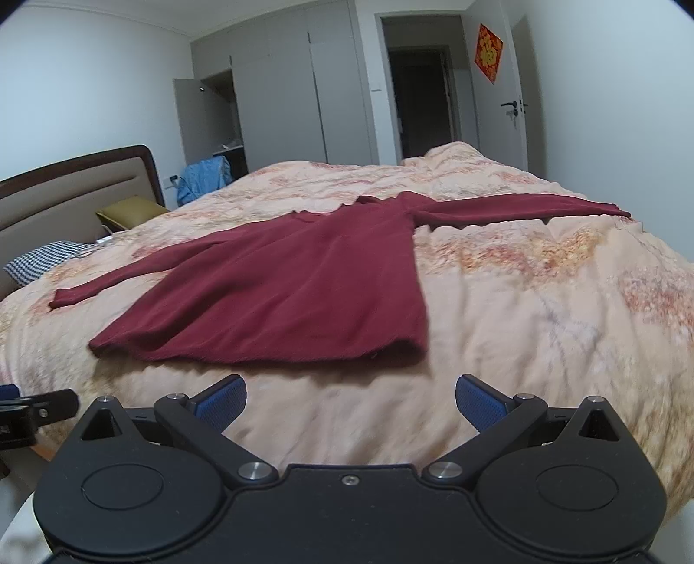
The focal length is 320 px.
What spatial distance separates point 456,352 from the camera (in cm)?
24.8

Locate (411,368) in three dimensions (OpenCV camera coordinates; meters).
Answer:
(0.046, 0.053, 0.239)

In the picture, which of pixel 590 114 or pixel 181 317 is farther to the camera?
pixel 590 114

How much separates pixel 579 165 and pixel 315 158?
7.755 feet

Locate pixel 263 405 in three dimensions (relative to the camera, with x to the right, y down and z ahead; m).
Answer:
(-0.068, 0.082, 0.236)

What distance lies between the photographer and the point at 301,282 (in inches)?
14.79

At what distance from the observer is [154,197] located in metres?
2.036

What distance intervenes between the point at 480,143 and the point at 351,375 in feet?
10.493

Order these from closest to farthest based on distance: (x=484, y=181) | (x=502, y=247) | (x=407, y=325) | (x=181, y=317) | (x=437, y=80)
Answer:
1. (x=407, y=325)
2. (x=181, y=317)
3. (x=502, y=247)
4. (x=484, y=181)
5. (x=437, y=80)

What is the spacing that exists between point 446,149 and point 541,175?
4.968 feet

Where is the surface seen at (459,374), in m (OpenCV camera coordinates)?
(0.082, 0.057, 0.231)

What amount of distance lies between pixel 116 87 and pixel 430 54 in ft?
12.883

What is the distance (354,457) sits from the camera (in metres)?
0.203

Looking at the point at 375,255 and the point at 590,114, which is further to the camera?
the point at 590,114

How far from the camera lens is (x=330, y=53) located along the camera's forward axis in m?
2.462

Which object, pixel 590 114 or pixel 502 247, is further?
pixel 590 114

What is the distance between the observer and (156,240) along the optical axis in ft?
2.691

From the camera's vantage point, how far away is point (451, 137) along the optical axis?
407.9cm

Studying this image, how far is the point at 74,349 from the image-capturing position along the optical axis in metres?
0.328

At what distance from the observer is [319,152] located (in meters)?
2.942

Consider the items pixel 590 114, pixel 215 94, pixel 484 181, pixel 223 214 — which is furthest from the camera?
pixel 215 94

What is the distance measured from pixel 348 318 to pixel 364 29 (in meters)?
3.292

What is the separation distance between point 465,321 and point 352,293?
114mm
